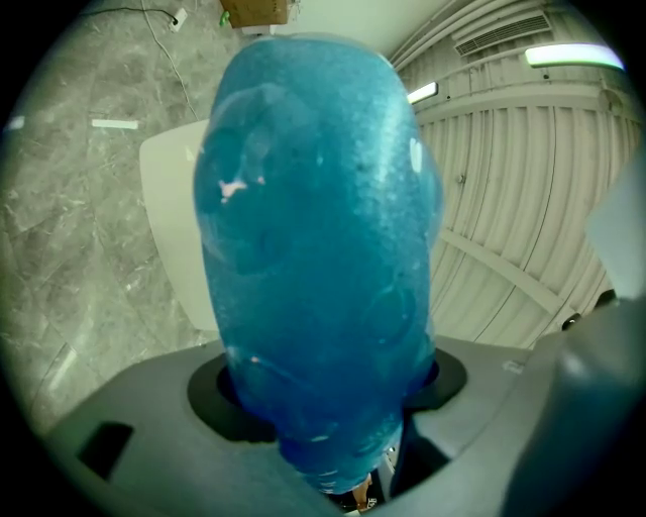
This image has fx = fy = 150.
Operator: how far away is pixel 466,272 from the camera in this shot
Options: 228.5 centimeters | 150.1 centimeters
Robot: 150.1 centimeters
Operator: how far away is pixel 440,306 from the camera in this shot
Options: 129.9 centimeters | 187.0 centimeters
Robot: 187.0 centimeters
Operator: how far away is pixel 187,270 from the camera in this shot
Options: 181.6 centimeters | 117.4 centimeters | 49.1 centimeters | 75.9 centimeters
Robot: 75.9 centimeters
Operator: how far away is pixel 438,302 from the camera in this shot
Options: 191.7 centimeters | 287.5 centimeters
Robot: 191.7 centimeters
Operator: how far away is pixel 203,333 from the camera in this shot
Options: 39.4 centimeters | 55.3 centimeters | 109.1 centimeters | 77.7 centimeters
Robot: 109.1 centimeters
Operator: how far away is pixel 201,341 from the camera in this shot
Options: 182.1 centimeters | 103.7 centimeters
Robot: 103.7 centimeters
